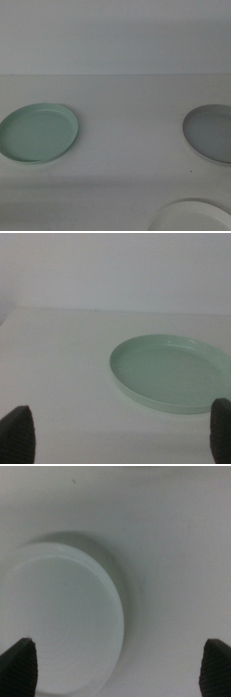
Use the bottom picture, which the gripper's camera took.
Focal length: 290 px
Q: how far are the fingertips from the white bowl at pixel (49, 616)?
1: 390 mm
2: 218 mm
2
